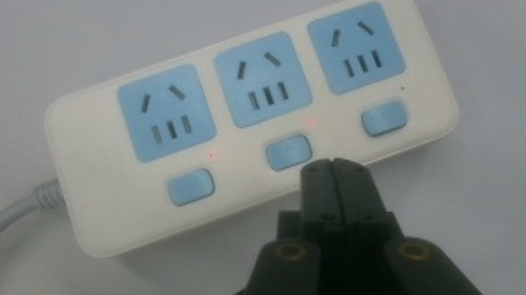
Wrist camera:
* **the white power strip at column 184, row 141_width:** 68 mm
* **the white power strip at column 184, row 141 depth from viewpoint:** 153 mm
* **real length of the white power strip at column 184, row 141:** 163 mm
